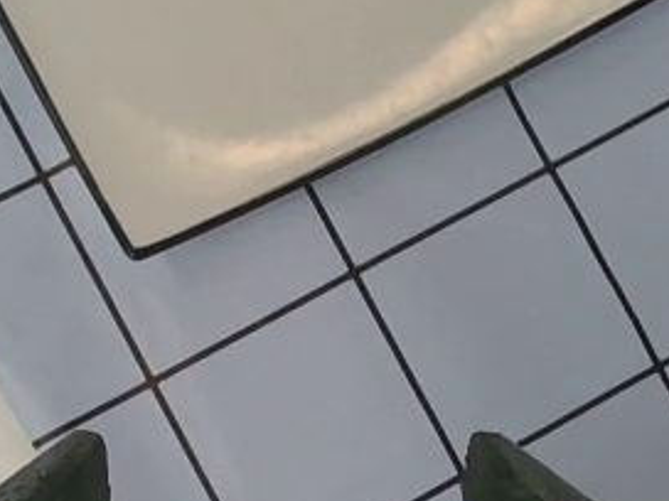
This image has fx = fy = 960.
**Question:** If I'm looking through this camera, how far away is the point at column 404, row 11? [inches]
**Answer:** 14.1 in

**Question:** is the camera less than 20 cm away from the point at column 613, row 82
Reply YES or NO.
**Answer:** NO

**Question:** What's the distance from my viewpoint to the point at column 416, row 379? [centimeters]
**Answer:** 34.5 cm

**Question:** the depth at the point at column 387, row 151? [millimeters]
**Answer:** 356 mm

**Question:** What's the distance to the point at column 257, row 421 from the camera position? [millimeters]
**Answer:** 338 mm

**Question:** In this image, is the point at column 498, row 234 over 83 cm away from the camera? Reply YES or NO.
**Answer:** NO

